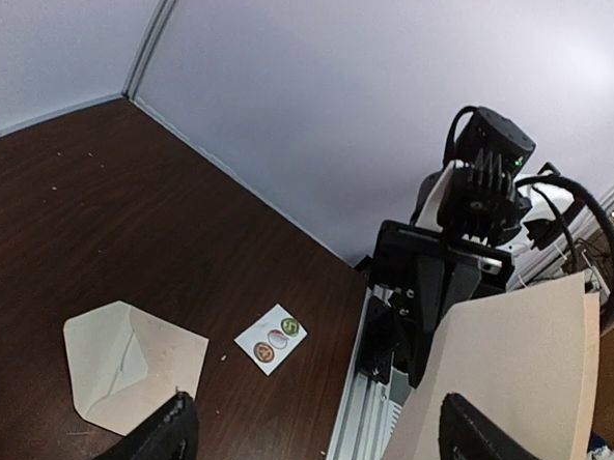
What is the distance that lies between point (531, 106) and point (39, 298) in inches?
32.91

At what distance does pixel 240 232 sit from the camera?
61.9cm

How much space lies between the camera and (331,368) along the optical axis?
51.6cm

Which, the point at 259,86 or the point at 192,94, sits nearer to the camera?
the point at 259,86

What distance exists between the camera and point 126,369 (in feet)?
1.108

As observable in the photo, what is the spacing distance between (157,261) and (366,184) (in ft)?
1.437

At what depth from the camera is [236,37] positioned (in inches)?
25.29

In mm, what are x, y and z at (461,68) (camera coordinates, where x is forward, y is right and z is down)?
(556, 283, -299)

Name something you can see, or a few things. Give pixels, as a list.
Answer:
- sheet (503, 390)

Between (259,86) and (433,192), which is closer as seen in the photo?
(433,192)

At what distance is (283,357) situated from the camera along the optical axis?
48.0cm

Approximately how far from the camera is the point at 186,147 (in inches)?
27.47

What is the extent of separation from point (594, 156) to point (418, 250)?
2.062 feet

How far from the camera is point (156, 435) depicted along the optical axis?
67mm

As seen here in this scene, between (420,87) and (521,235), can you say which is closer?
(521,235)

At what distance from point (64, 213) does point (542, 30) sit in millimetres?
857

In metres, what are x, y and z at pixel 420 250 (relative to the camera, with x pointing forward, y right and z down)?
(0.218, 0.073, 0.013)

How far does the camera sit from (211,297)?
483mm
